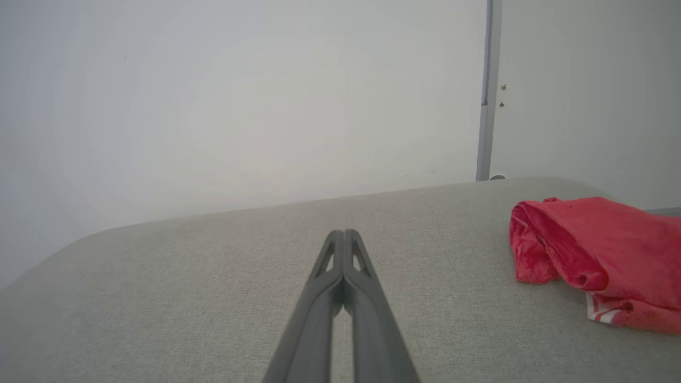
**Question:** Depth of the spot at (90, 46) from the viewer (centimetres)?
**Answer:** 54.1 centimetres.

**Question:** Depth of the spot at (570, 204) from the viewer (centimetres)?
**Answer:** 27.6 centimetres.

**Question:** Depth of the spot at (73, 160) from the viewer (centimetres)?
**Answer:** 68.1 centimetres.

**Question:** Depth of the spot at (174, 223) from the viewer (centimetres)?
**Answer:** 53.5 centimetres.

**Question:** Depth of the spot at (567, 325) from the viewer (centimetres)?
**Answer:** 20.9 centimetres.

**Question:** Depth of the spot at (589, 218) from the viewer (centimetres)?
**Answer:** 25.5 centimetres.

